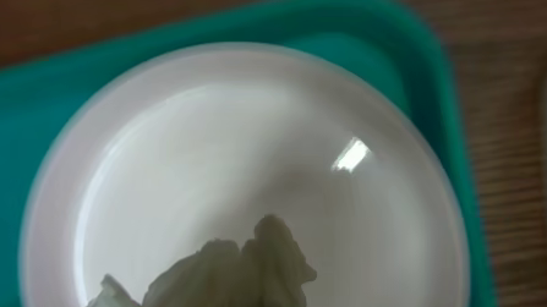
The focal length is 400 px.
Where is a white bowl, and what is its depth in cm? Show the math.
Position in the image: (236, 133)
Opposite edges: (23, 232), (464, 234)
Size in the image = sqrt((464 - 23)^2 + (234 - 232)^2) = 441 px
True size ≈ 17.6 cm
Depth = focal length * true size / size in the image = 400 * 17.6 / 441 = 16.0 cm
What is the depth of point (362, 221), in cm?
15.8
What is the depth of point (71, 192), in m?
0.168
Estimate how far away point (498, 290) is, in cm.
16.1
